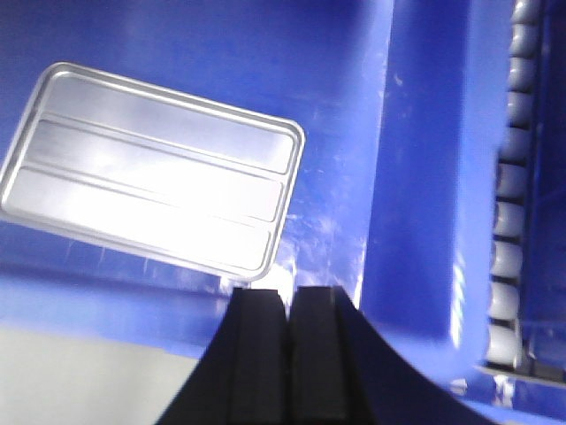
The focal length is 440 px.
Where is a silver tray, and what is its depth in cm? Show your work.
Position in the image: (149, 168)
Opposite edges: (128, 251), (170, 89)
Apparent size = √((170 - 128)² + (251 - 89)²) = 167 px
Actual size ≈ 13.9 cm
Depth = focal length · actual size / apparent size = 440 · 13.9 / 167 = 36.6 cm
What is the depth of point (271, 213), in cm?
35.5
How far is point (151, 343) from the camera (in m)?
0.176
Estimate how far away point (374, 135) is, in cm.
37.5
